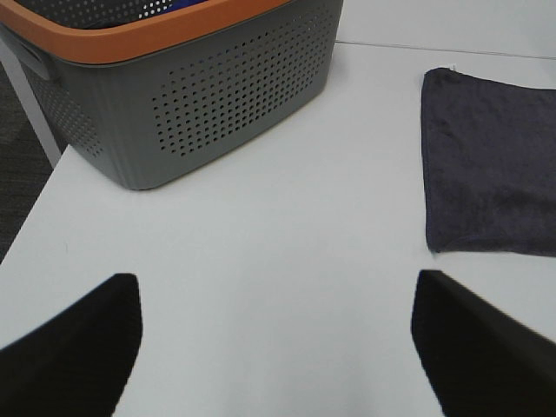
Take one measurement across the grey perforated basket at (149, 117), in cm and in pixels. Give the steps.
Physical span ≈ 34.4 cm
Edge pixels: (56, 130), (327, 70)
Apparent span = sqrt((327 - 56)^2 + (130 - 70)^2) = 278 px
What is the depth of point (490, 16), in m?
0.798
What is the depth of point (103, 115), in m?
0.384
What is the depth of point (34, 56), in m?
0.371
